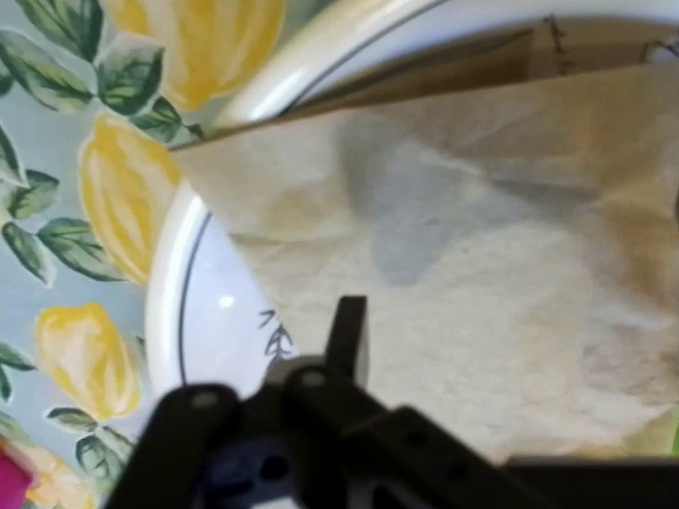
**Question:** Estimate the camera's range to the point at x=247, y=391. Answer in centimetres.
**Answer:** 23.5 centimetres

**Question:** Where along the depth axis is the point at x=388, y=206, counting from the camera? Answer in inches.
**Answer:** 6.2 inches

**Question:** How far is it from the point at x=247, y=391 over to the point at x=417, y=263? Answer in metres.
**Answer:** 0.097 metres

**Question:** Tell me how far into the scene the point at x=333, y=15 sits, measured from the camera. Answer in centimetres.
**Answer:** 12.5 centimetres

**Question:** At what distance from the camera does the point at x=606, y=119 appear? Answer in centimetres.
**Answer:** 13.9 centimetres

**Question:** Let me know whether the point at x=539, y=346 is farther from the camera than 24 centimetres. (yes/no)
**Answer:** no

